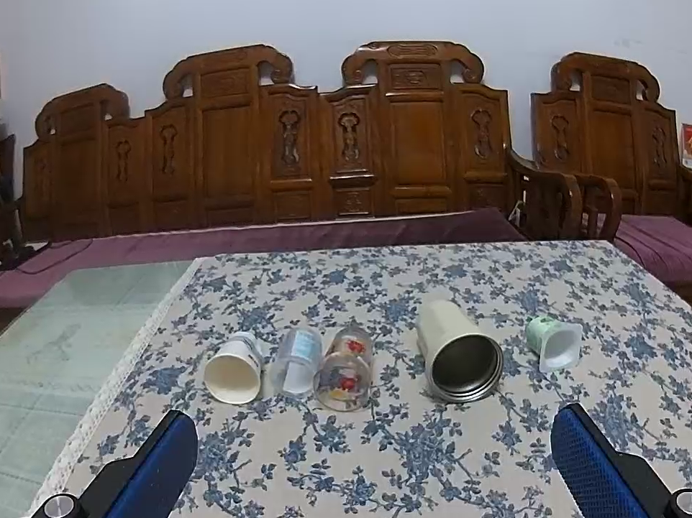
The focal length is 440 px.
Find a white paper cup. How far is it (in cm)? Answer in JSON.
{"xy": [234, 368], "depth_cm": 50.4}
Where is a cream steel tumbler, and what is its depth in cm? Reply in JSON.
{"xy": [460, 350], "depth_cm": 49.9}
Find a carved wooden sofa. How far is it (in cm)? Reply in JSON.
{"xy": [305, 159], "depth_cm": 155.4}
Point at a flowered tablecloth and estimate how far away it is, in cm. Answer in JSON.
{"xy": [377, 489], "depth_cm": 39.7}
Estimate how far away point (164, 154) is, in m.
1.535
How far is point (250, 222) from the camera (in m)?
1.601
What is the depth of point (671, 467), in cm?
37.3
